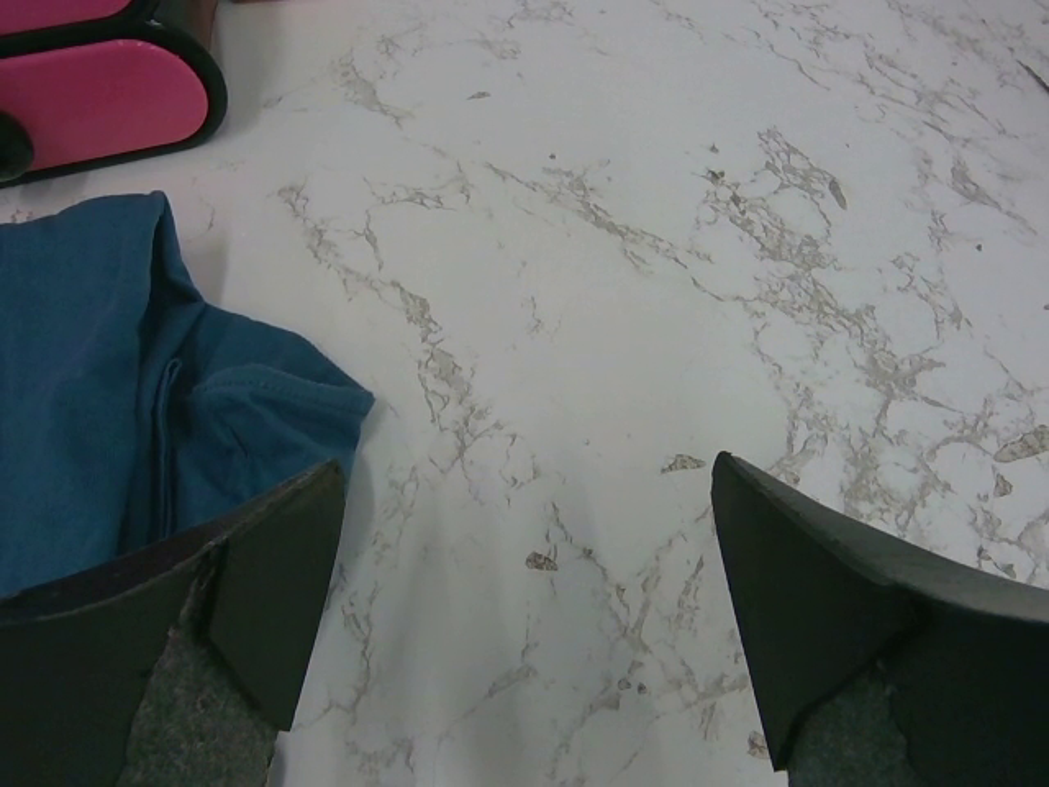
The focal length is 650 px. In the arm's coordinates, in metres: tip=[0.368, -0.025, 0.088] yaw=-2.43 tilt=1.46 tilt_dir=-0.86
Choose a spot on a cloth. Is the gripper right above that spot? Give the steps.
Cloth: at (158, 409)
Spot straight below the gripper: (536, 576)
Error right in the image ≈ -0.128 m
Error up in the image ≈ 0.049 m
Image right, in the arm's axes = (cos(yaw), sin(yaw)) = (cos(-2.43), sin(-2.43)) = (-0.757, -0.653)
Image up, in the arm's axes = (-sin(yaw), cos(yaw)) = (0.653, -0.757)
Move = error right * image right + error up * image up = -0.128 * (-0.757, -0.653) + 0.049 * (0.653, -0.757) = (0.129, 0.046) m
New position = tip + move = (0.368, -0.025) + (0.129, 0.046) = (0.497, 0.021) m
Distance to move = sqrt(0.129^2 + 0.046^2) = 0.137 m
Lined up (within 0.02 m)? 0.137 >= 0.02, so no
